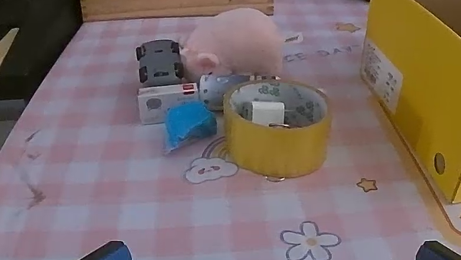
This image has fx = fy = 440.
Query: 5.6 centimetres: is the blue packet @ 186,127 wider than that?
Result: No
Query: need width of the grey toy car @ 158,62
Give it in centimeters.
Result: 4.2 centimetres
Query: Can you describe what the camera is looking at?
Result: A small group of objects is clustered on a pink and white checked cloth printed with flowers and stars. The group includes a roll of yellow tape, a pale pink rounded object, a dark toy car and a bright blue item. A yellow box stands at the right side of the view.
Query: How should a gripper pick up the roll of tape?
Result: Grip its ring wall gently, with one finger inside the hole and one outside, taking care not to knock the small white item in the middle.
